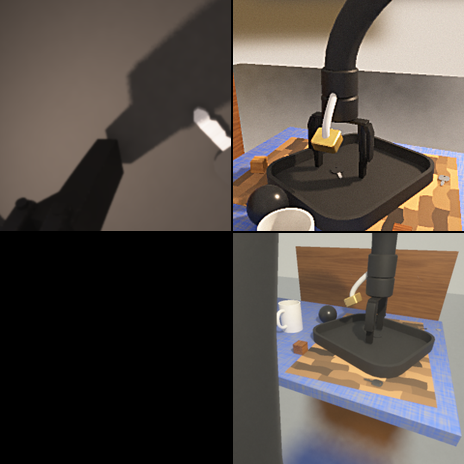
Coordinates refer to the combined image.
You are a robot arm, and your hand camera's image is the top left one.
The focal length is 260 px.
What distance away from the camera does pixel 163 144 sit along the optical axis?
0.367 feet

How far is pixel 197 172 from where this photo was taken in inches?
4.48

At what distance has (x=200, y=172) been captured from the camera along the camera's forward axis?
11.3cm

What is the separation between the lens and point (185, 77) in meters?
0.096

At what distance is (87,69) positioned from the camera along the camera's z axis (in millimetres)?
107

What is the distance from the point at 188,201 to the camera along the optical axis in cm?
12.3

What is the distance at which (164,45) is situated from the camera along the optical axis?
0.093 metres
